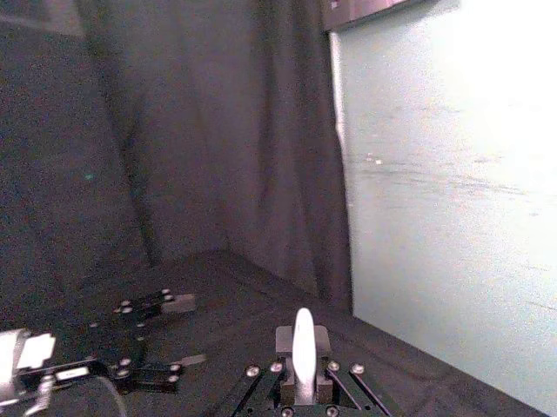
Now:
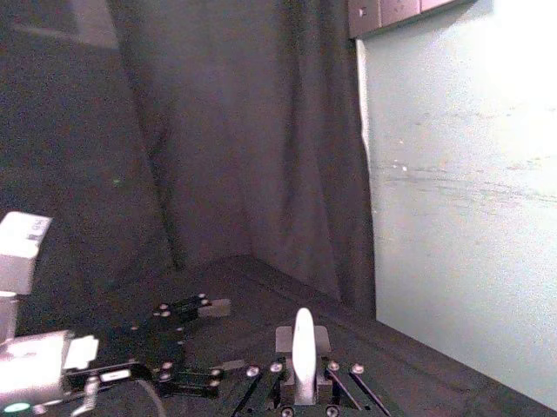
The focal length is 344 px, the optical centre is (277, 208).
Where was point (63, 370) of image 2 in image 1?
[15, 370]
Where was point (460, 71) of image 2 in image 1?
[430, 65]
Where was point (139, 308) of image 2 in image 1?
[111, 305]
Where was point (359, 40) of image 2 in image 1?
[332, 33]
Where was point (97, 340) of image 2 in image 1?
[53, 339]
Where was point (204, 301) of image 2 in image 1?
[167, 297]
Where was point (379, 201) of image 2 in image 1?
[355, 194]
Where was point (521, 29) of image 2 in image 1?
[486, 25]
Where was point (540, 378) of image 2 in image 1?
[504, 363]
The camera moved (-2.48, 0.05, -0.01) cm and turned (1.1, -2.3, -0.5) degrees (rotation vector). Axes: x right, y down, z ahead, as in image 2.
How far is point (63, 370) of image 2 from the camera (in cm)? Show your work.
Match in image 1: (15, 370)
Lens distortion: small
Without the rotation = (15, 370) rotated by (-1.1, 2.3, 0.5) degrees = (33, 371)
Disparity in x = 33 - 63 = -30 px
Pixels from centre = 33 - 277 = -244 px
Depth = (focal length * move right - pixels from centre * move ahead) / disparity = (344 * (-2.48) - (-244) * (-0.01)) / (-30) = (-853.12 - 2.44) / (-30) = -855.56 / (-30) = 28.5 cm
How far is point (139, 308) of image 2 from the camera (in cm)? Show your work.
Match in image 1: (111, 305)
Lens distortion: small
Without the rotation = (111, 305) rotated by (-1.1, 2.3, 0.5) degrees = (126, 309)
Disparity in x = 126 - 139 = -13 px
Pixels from centre = 126 - 277 = -151 px
Depth = (focal length * move right - pixels from centre * move ahead) / disparity = (344 * (-2.48) - (-151) * (-0.01)) / (-13) = (-853.12 - 1.51) / (-13) = -854.63 / (-13) = 65.7 cm
